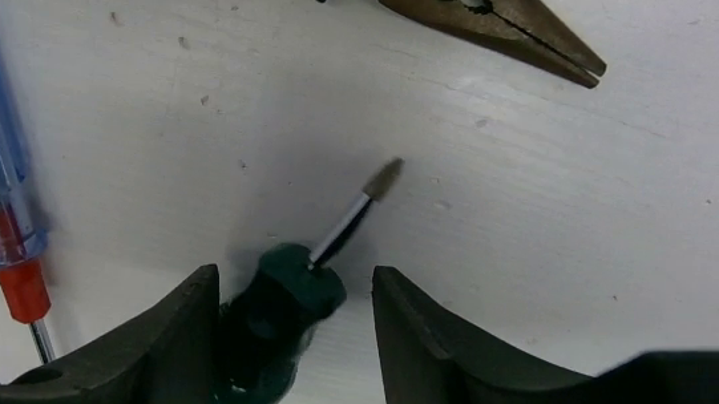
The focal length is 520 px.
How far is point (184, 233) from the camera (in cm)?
15.5
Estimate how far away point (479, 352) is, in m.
0.085
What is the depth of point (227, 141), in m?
0.140
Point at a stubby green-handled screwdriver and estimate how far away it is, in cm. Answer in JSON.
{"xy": [269, 323], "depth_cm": 13.0}
